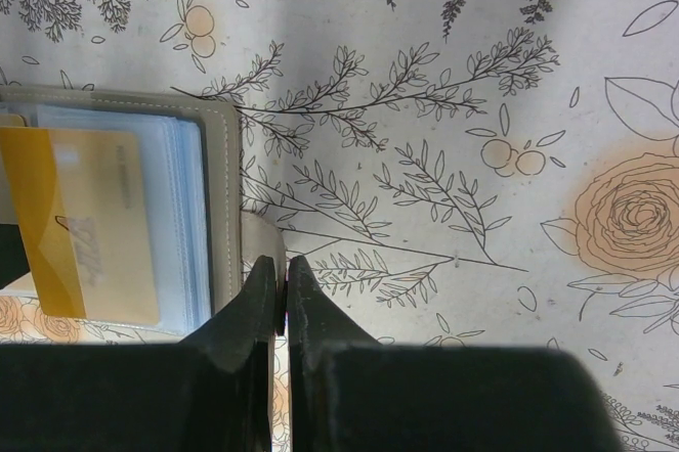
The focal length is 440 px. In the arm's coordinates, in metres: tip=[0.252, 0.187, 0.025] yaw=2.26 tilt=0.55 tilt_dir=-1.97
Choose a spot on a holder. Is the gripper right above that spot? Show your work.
Holder: at (221, 196)
Spot straight below the gripper: (298, 238)
Error right in the image ≈ -0.029 m
Error up in the image ≈ 0.016 m
Image right, in the arm's axes = (cos(yaw), sin(yaw)) = (cos(2.26), sin(2.26)) = (-0.636, 0.772)
Image up, in the arm's axes = (-sin(yaw), cos(yaw)) = (-0.772, -0.636)
Move = error right × image right + error up × image up = -0.029 × (-0.636, 0.772) + 0.016 × (-0.772, -0.636) = (0.006, -0.033) m
Target = tip + move = (0.252, 0.187) + (0.006, -0.033) = (0.258, 0.154) m
Length of the move = √(0.006² + (-0.033)²) = 0.034 m
Lined up (within 0.02 m)? 0.034 ≥ 0.02, so no
